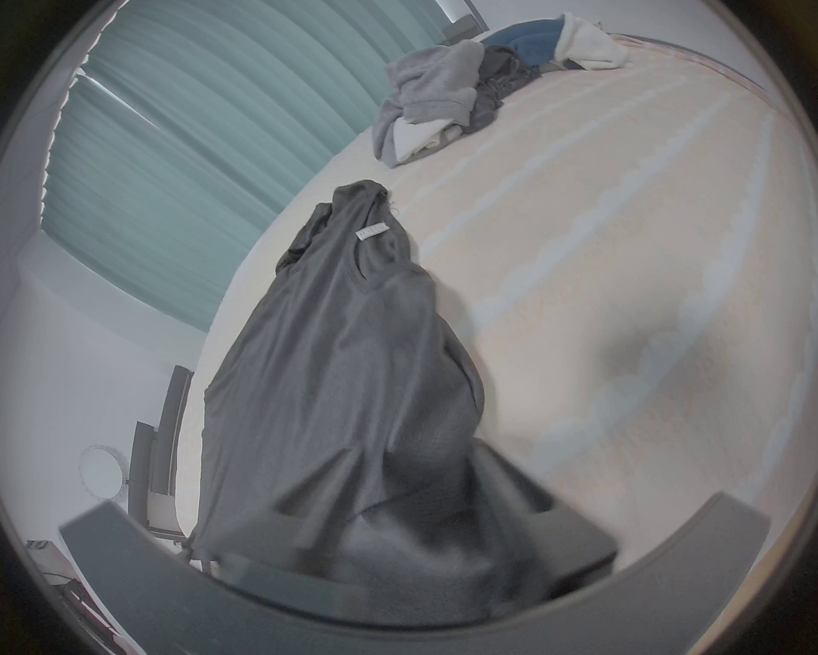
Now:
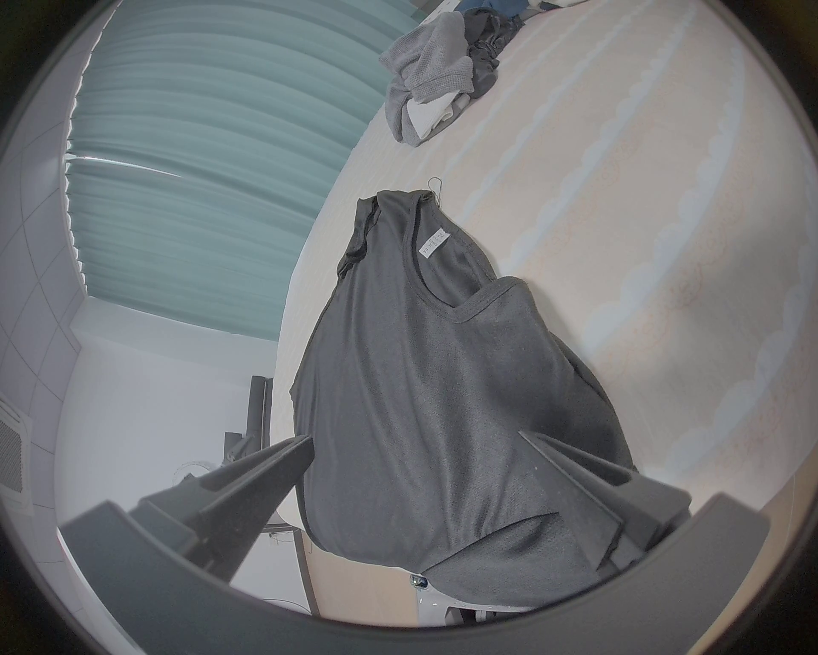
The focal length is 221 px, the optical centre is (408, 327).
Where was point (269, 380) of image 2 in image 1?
[191, 374]
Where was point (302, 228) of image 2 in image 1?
[264, 222]
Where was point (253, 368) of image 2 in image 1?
[177, 357]
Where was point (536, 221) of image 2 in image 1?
[501, 287]
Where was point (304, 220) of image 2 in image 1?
[268, 214]
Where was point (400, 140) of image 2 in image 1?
[379, 157]
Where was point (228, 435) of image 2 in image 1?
[139, 425]
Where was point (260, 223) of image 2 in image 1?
[222, 204]
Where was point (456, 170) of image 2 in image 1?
[424, 203]
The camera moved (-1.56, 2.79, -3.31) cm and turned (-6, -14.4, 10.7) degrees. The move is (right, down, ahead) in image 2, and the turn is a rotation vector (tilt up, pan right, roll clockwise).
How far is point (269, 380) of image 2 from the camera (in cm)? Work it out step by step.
Match in image 1: (191, 374)
Lens distortion: too large to triangulate
Depth by eye ≈ 214.7 cm
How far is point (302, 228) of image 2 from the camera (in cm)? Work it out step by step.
Match in image 1: (264, 222)
Lens distortion: too large to triangulate
Depth by eye ≈ 151.5 cm
